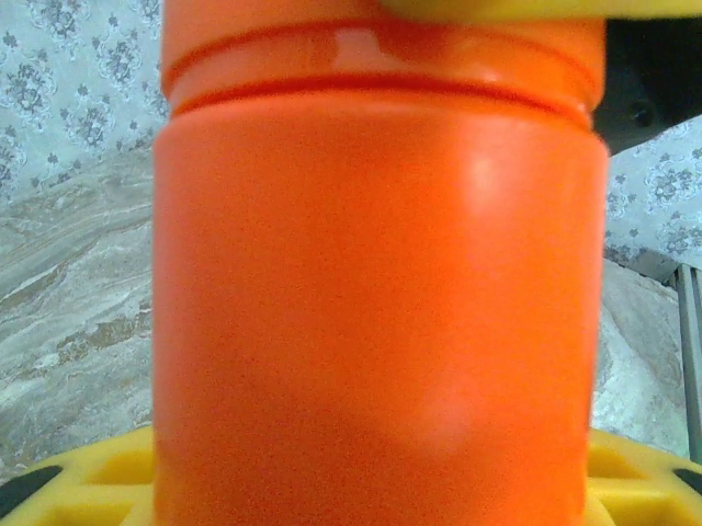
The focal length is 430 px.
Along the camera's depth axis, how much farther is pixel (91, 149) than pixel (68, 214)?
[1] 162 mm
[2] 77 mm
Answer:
2
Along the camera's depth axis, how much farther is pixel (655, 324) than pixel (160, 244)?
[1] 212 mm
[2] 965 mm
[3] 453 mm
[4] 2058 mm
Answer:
3
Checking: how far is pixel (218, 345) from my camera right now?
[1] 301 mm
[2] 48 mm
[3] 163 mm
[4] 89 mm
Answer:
2
